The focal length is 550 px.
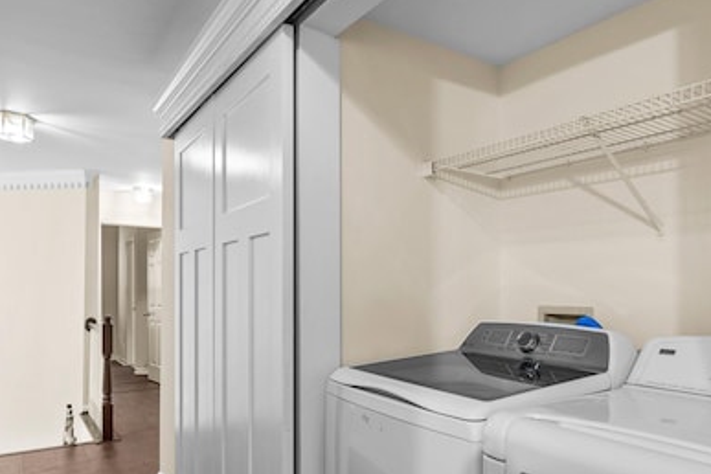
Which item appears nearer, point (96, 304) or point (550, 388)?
point (550, 388)

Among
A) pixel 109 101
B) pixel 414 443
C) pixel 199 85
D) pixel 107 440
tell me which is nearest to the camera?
pixel 414 443

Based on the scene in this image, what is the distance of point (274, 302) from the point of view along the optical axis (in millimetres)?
1701

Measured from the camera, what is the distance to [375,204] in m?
1.84

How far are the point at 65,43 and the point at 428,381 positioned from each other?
6.80 feet

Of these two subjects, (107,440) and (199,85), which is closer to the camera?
(199,85)

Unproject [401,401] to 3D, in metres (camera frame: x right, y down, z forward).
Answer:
(0.11, 0.39, 1.27)

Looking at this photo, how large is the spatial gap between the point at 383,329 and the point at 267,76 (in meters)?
0.88

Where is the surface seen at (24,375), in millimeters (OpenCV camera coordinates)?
(-2855, 1250, 5193)

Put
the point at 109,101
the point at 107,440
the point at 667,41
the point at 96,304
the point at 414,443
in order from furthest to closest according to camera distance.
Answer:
the point at 96,304 > the point at 107,440 > the point at 109,101 > the point at 667,41 > the point at 414,443

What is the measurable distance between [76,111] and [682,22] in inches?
122

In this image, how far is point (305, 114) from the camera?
1.73 meters

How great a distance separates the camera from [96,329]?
211 inches

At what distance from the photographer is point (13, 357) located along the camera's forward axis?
5.18 metres

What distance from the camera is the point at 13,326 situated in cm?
520

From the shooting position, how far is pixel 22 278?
5252mm

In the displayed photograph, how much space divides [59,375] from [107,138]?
8.10 feet

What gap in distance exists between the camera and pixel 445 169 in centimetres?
194

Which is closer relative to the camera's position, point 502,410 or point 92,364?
point 502,410

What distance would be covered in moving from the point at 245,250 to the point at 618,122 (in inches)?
49.7

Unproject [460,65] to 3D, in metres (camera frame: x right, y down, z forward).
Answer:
(0.41, -0.64, 2.11)

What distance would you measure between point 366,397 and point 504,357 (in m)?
0.51

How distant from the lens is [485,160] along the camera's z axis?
1784 millimetres
